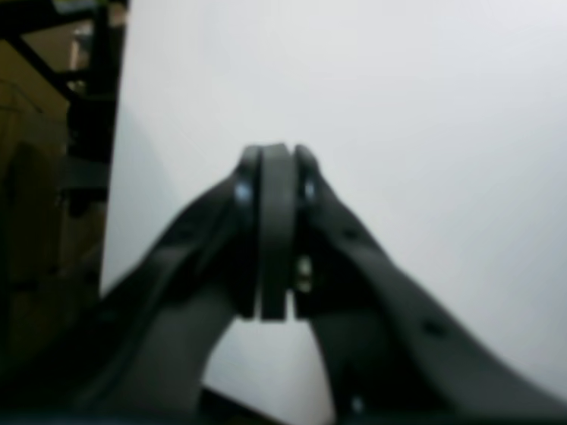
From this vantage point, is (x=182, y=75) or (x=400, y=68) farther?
(x=182, y=75)

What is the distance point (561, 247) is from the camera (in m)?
0.16

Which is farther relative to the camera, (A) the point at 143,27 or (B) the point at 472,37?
(A) the point at 143,27

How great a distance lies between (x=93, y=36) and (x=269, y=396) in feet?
3.42

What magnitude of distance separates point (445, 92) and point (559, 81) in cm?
4.4

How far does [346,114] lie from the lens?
8.74 inches

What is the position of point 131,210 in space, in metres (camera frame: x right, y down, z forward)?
(-0.121, -0.002, 0.325)

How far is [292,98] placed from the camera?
0.24 m

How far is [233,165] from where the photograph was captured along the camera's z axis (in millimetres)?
268

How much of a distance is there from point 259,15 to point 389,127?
120mm

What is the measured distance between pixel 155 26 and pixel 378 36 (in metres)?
0.19

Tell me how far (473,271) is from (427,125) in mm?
70

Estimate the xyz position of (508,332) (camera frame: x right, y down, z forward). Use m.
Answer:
(0.092, 0.049, 0.173)

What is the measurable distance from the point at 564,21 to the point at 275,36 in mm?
150

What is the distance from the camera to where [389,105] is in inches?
8.20

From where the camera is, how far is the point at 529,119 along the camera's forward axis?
6.77 inches

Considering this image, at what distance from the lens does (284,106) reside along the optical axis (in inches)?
9.69

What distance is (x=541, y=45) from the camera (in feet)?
0.56

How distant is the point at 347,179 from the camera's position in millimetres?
221

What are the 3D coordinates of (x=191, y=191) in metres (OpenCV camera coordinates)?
(-0.065, -0.015, 0.288)
